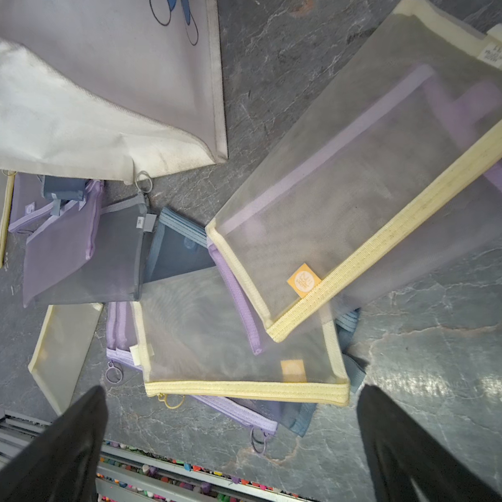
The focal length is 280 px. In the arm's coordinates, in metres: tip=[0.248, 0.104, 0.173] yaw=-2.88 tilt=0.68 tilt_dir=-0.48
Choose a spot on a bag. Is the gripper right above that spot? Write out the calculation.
Bag: at (300, 222)
Where the gripper would land: (331, 306)
Gap right in the image ≈ -0.023 m
Gap up in the image ≈ 0.064 m
Image right, in the arm's axes = (cos(yaw), sin(yaw)) = (cos(-2.88), sin(-2.88)) = (-0.966, -0.259)
Image up, in the arm's axes = (-sin(yaw), cos(yaw)) = (0.259, -0.966)
Move = gap right × image right + gap up × image up = -0.023 × (-0.966, -0.259) + 0.064 × (0.259, -0.966) = (0.039, -0.056) m
Target = tip + move = (0.248, 0.104) + (0.039, -0.056) = (0.287, 0.048) m
Length of the move = √(0.039² + (-0.056)²) = 0.068 m
Lined up (within 0.02 m)? 0.068 ≥ 0.02, so no
